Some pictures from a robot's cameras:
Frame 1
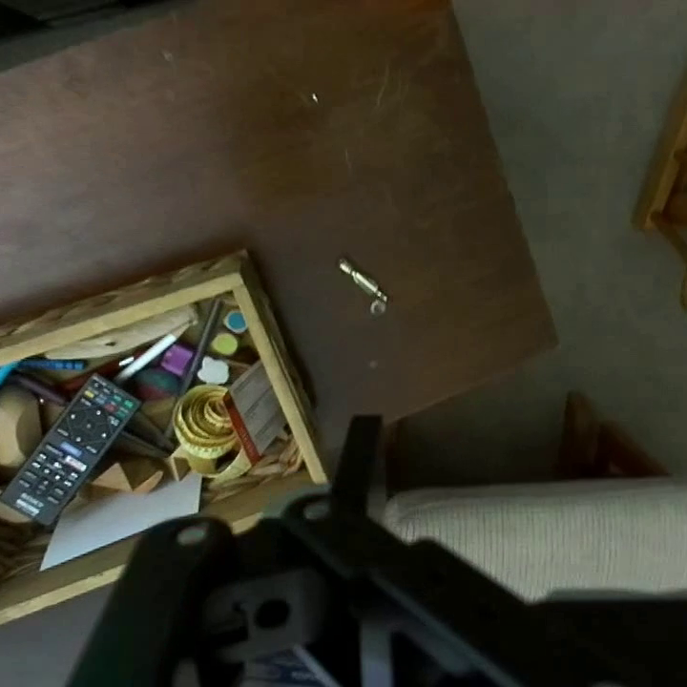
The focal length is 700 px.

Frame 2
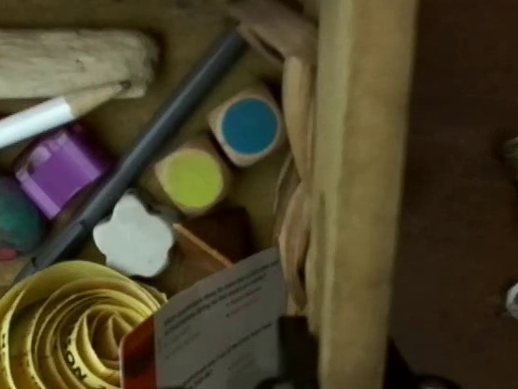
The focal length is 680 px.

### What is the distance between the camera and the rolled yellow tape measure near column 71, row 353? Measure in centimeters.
Approx. 21.2 cm

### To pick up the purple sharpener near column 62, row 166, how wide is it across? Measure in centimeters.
Approx. 2.9 cm

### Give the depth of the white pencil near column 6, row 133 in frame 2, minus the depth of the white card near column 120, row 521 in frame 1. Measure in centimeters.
-39.0 cm

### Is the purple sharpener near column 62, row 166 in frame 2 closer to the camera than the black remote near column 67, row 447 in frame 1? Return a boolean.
True

